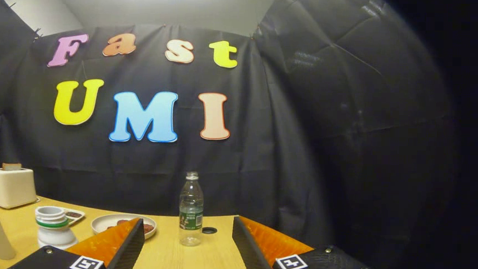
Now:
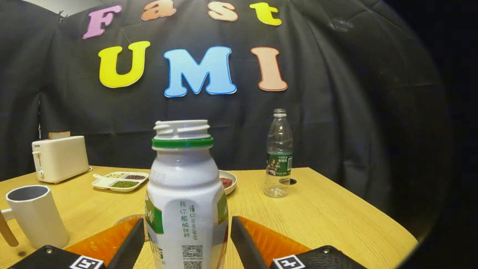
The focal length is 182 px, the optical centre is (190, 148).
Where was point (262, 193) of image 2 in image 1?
[177, 241]
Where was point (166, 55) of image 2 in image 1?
[116, 97]
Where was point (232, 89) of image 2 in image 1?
[173, 138]
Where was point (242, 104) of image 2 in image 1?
[182, 152]
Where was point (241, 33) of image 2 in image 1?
[193, 76]
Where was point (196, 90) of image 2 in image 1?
[138, 137]
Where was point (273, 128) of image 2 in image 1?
[185, 189]
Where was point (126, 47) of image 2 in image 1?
[82, 83]
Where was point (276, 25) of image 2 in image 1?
[230, 67]
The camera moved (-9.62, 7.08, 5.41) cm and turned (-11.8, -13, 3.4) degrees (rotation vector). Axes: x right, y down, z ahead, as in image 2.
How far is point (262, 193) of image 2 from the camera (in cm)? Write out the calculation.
Same point in image 1: (177, 241)
Lens distortion: too large to triangulate
Estimated depth ≈ 40.4 cm
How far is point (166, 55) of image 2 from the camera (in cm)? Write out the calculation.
Same point in image 1: (116, 97)
Lens distortion: too large to triangulate
Estimated depth ≈ 82.1 cm
